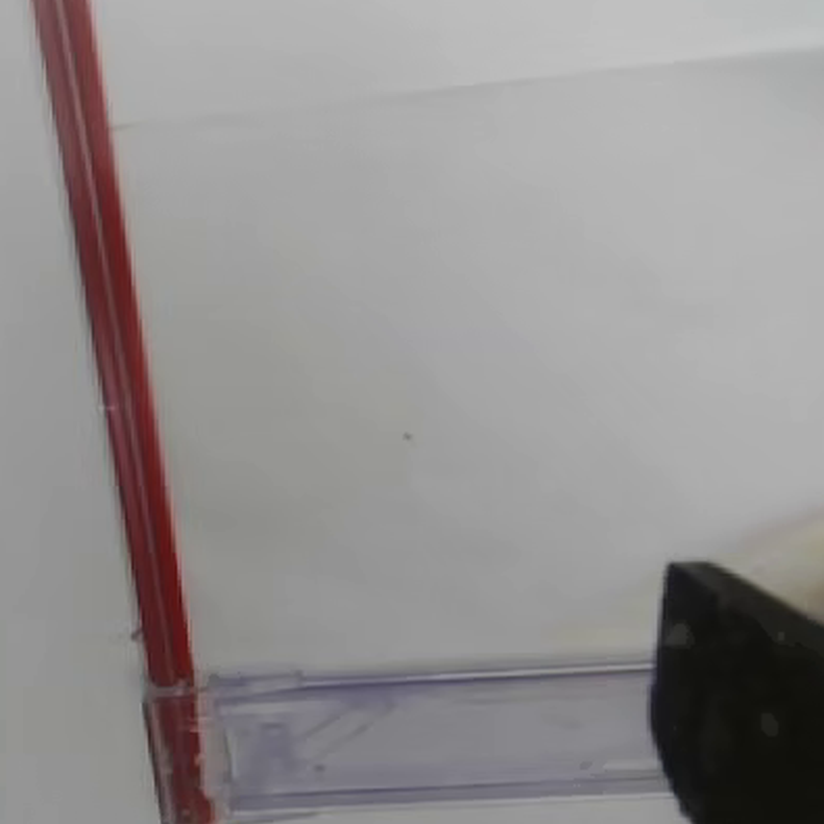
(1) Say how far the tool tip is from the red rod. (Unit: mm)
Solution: 131 millimeters.
